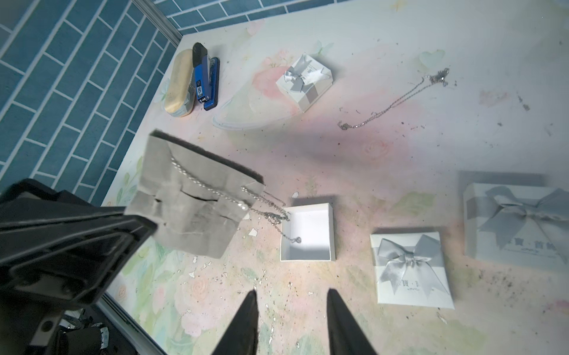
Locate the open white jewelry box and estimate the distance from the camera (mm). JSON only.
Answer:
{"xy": [308, 230], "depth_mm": 310}

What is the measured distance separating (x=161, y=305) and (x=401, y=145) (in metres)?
0.496

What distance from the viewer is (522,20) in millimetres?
286

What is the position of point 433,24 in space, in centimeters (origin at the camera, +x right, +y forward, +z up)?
(24.7, 33.8, 25.2)

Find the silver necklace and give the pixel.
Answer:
[242, 205]

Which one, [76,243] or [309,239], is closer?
[76,243]

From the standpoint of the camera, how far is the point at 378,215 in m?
0.279

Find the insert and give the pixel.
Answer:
(190, 199)

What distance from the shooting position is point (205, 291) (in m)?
0.350

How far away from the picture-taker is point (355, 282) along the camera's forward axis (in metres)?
0.265

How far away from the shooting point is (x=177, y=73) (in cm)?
51.3

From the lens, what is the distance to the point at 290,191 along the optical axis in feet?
1.126

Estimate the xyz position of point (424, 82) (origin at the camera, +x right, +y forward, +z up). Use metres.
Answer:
(0.214, 0.313, 0.148)

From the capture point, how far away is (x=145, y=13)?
0.610m

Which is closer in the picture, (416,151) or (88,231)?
(88,231)

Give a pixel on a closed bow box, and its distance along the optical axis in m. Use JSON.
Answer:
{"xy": [305, 80], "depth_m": 0.357}

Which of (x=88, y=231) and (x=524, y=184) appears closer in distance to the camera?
(x=88, y=231)

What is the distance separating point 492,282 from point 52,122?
0.887 m

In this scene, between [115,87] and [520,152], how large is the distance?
0.887 meters

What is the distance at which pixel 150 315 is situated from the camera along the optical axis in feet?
1.257

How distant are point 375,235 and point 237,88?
424mm
